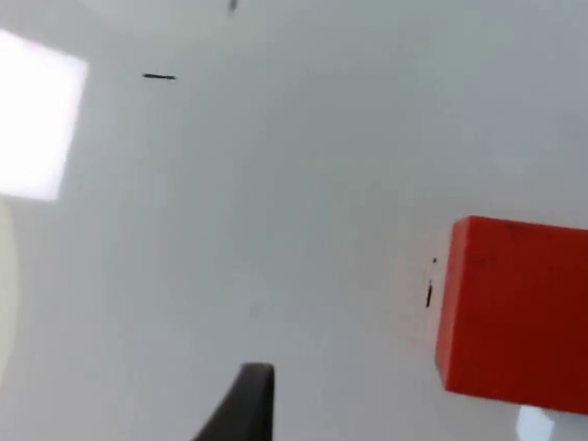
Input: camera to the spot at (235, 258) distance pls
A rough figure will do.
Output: 0.24 m.
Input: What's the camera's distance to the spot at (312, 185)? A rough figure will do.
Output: 0.24 m.
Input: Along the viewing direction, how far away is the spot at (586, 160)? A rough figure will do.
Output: 0.22 m.
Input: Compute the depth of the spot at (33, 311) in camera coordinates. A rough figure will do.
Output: 0.26 m.
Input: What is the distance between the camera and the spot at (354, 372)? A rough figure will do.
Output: 0.23 m.
